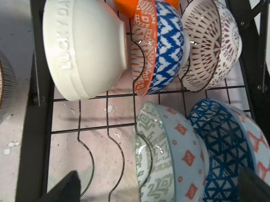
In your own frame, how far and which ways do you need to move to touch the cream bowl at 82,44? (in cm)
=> 6.2 centimetres to the left, 4.9 centimetres up, 8.2 centimetres forward
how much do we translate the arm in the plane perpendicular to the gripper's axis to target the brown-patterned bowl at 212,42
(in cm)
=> 8.4 centimetres to the right, 2.4 centimetres up
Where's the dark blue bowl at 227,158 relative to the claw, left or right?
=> right
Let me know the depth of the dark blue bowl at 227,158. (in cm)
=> 22.0 centimetres
